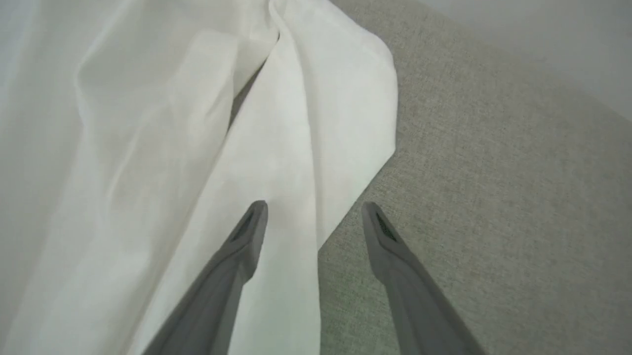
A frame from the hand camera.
The camera is separated from the surface at (x=487, y=66) by 156 mm.
The camera sees the surface at (x=408, y=232) at a depth of 118 mm.
Between the surface at (x=509, y=79) and the surface at (x=69, y=80), the one that lies farther from the camera is the surface at (x=509, y=79).
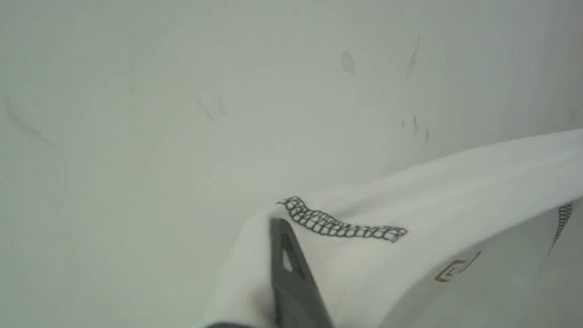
The camera is separated from the surface at (x=345, y=84) by 273 mm.
The camera sees the wall located at (x=119, y=80) at a depth of 207 mm.
Between the surface at (x=261, y=172) and the surface at (x=214, y=29), the one that lies farther from the camera is the surface at (x=261, y=172).
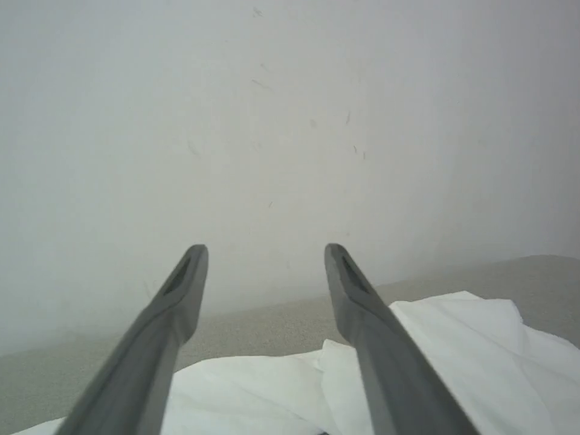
The camera is separated from the surface at (x=385, y=251) by 633 mm.
The camera sees the surface at (x=516, y=298) at a depth of 448 mm.
Between the surface at (x=404, y=126) and the surface at (x=25, y=79), the one that lies farther from the camera is the surface at (x=404, y=126).
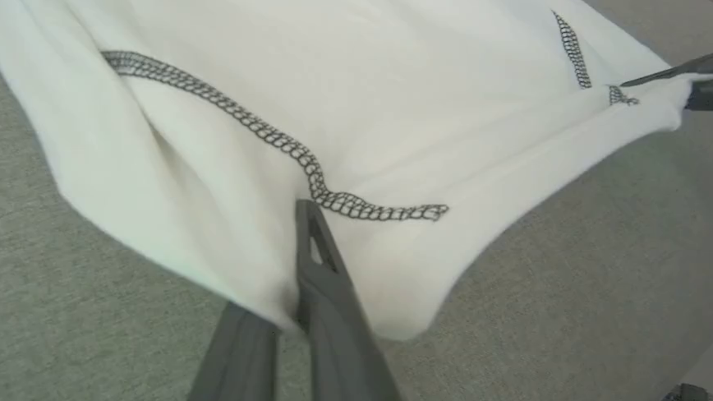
The camera is separated from the fabric located at (x=242, y=115) by 158 mm.
The camera sees the surface at (x=636, y=218) at a depth of 237 mm.
Between the surface at (x=245, y=32) and the surface at (x=166, y=49), the one that lies farther from the camera is the surface at (x=245, y=32).
